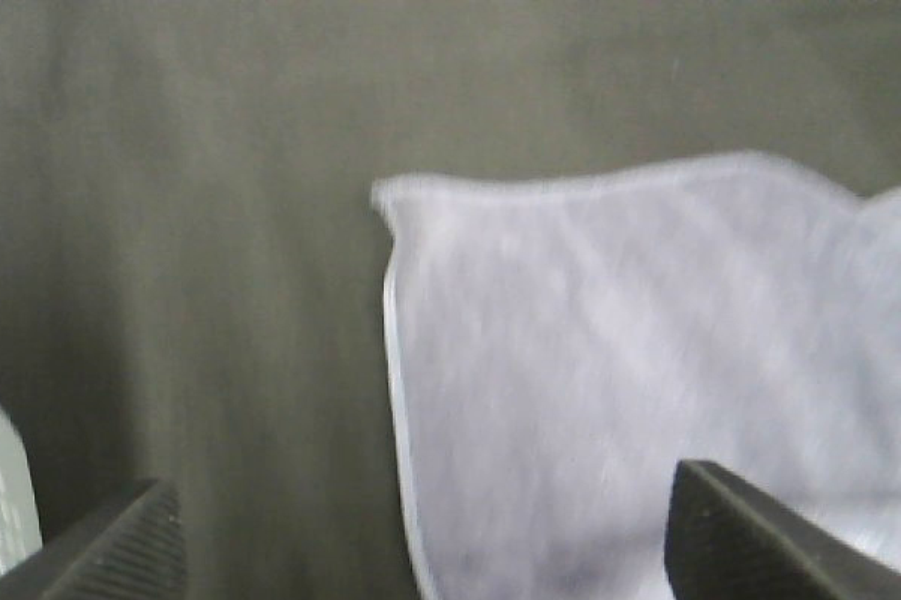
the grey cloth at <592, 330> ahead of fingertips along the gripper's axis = 215 mm
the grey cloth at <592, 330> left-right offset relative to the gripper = 83 mm right
